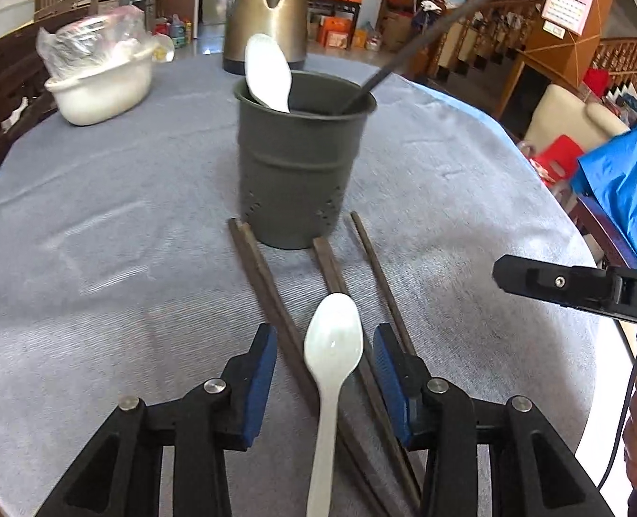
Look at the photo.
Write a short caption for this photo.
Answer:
Robot gripper over utensils on a table
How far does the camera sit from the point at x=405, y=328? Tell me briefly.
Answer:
It's roughly 17.8 cm from the lens.
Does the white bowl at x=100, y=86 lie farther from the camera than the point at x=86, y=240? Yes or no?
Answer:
yes
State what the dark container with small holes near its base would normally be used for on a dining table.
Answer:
It is normally used for holding and draining utensils such as spoons and chopsticks.
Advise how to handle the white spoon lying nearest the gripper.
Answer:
Grip it gently by the handle so that the light plastic-looking spoon doesn't bend or snap.
